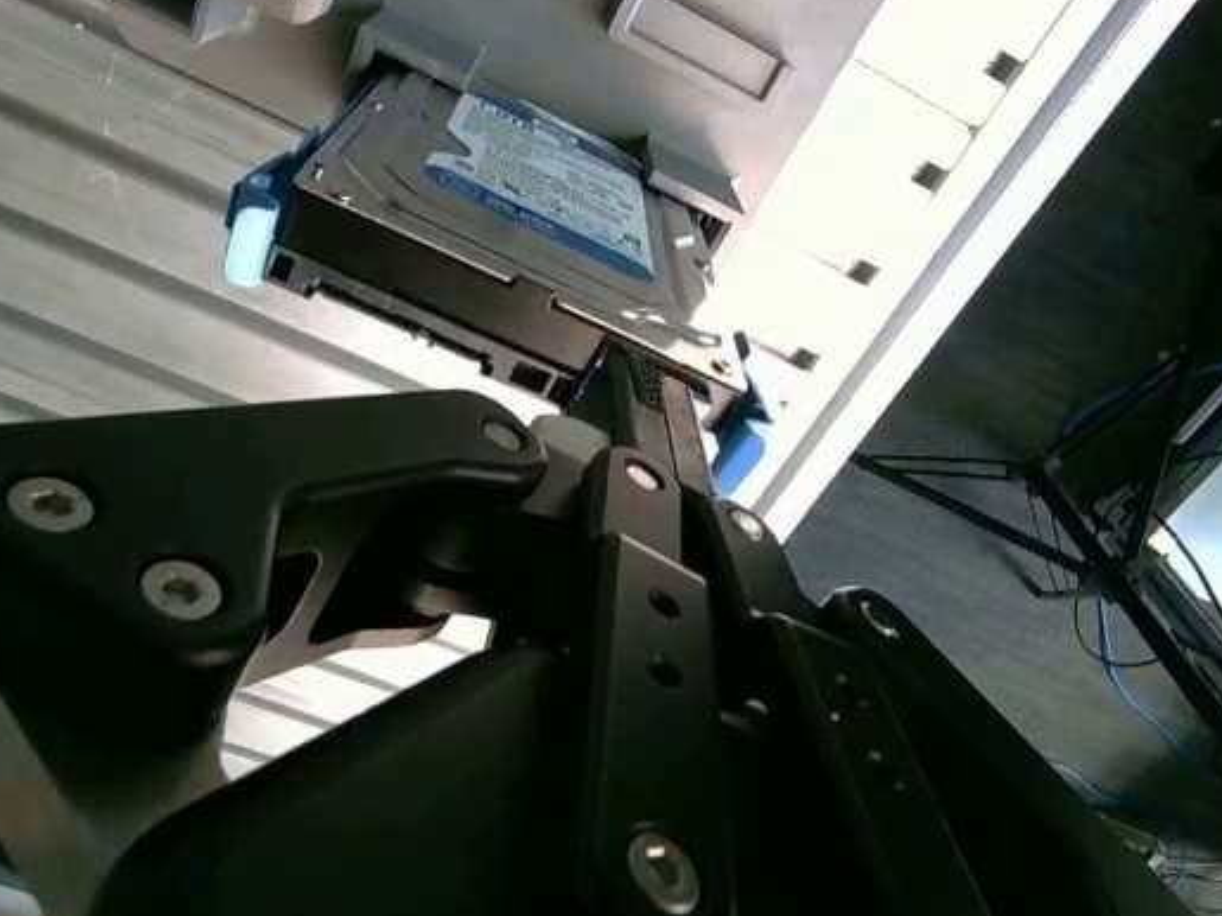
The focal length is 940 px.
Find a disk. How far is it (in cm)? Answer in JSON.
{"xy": [525, 193], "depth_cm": 22.7}
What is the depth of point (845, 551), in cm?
141.7
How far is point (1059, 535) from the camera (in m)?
1.308
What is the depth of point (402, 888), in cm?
6.2
